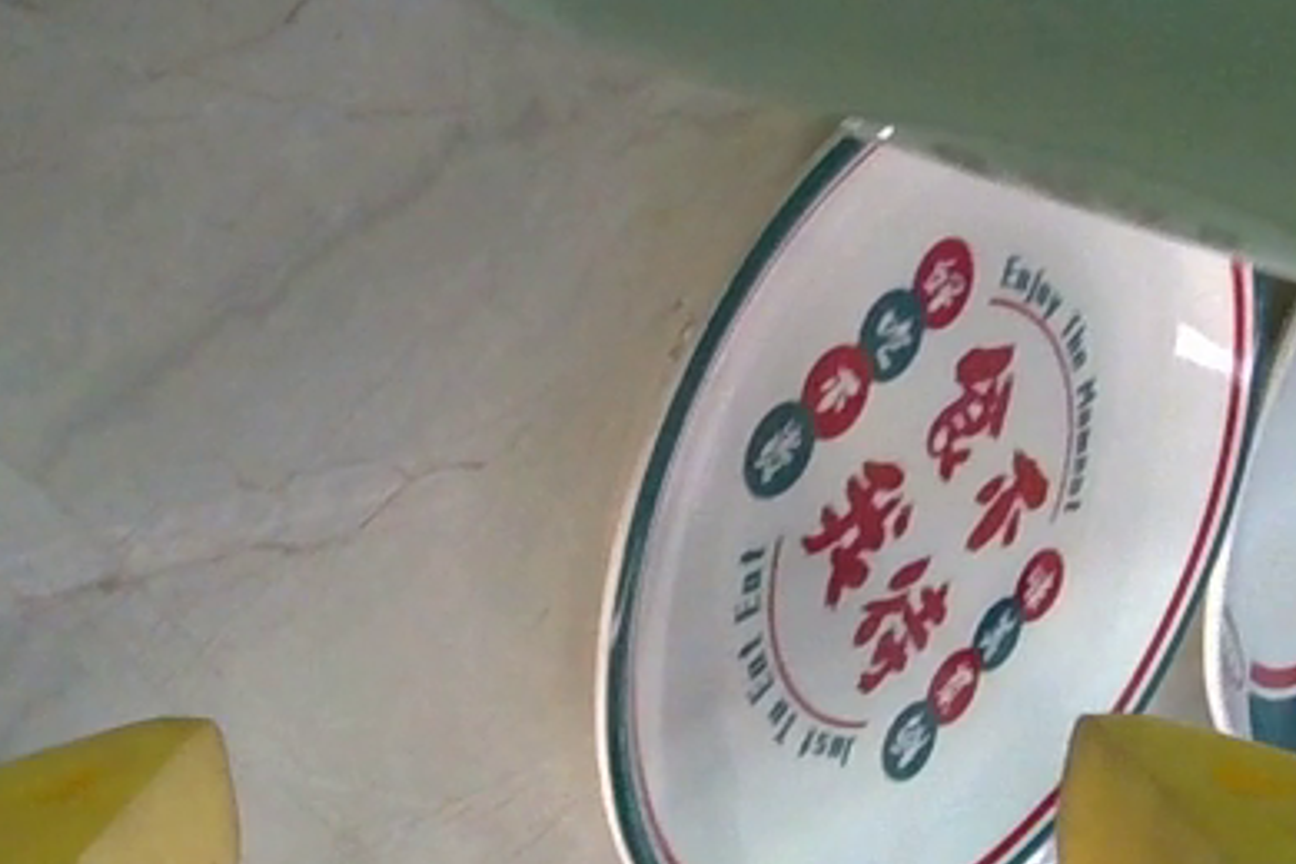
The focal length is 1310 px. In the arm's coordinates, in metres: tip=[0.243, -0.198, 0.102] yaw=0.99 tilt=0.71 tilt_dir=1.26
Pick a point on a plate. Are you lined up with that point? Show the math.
Plate: at (925, 520)
Spot straight below the gripper: (195, 447)
Error right in the picture: about 0.136 m
Error up in the picture: about -0.052 m
Picture right, in the arm's axes = (cos(yaw), sin(yaw)) = (cos(0.99), sin(0.99)) = (0.549, 0.836)
Picture up, in the arm's axes = (-sin(yaw), cos(yaw)) = (-0.836, 0.549)
Move = error right * picture right + error up * picture up = 0.136 * (0.549, 0.836) + (-0.052) * (-0.836, 0.549) = (0.118, 0.085) m
Goal = tip + move = (0.243, -0.198) + (0.118, 0.085) = (0.361, -0.113) m
Length of the move = sqrt(0.118^2 + 0.085^2) = 0.145 m
Lined up (within 0.02 m)? 0.145 >= 0.02, so no
